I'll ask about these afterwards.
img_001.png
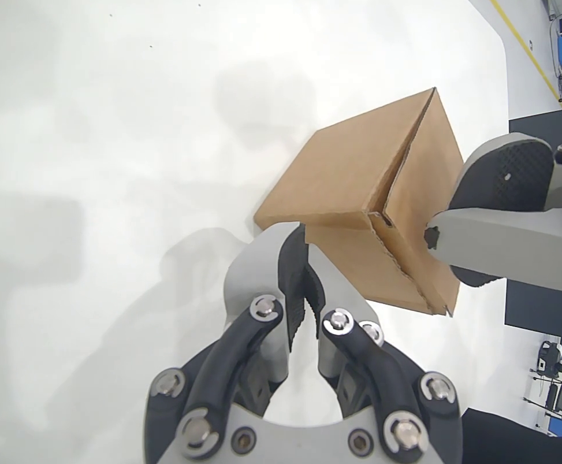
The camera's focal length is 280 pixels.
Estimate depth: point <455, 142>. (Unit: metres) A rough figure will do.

Close to 0.14 m.

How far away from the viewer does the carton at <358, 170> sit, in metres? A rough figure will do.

0.12 m from the camera.

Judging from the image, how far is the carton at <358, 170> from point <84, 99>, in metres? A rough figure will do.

It's about 0.12 m.

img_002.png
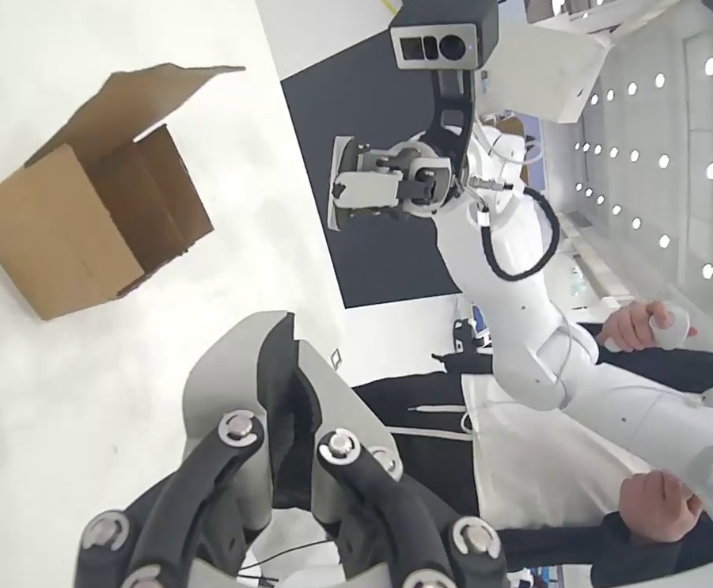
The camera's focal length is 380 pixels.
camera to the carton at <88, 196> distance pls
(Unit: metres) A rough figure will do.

Roughly 0.17 m from the viewpoint.

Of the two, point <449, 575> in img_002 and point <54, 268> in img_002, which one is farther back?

Point <54, 268> in img_002 sits farther back.

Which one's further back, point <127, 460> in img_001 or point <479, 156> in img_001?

Point <127, 460> in img_001, by depth.

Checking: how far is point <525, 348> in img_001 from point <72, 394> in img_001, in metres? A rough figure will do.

approx 5.55 m

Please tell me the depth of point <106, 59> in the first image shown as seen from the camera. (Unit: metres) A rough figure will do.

0.12 m from the camera.

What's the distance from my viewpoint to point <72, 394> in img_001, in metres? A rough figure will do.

The camera is 0.11 m from point <72, 394> in img_001.

